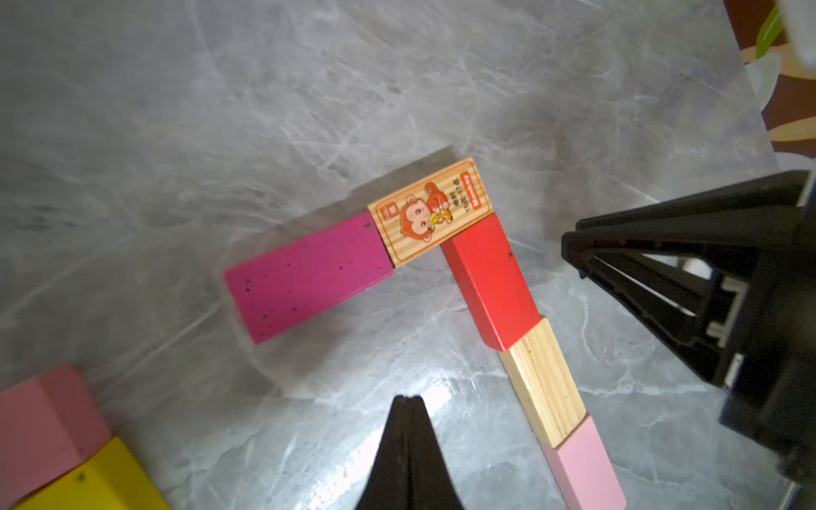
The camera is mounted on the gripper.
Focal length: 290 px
the red block at (490, 282) width estimate - 3.2 cm
which farther the pink block at (583, 463) or the magenta block at (309, 276) - The pink block
the magenta block at (309, 276) length - 6.0 cm
the red block at (490, 282) size along longest axis - 6.0 cm
lens-to-plain wood block at (543, 380) distance - 15.2 cm
range to the monkey block at (431, 212) - 13.4 cm
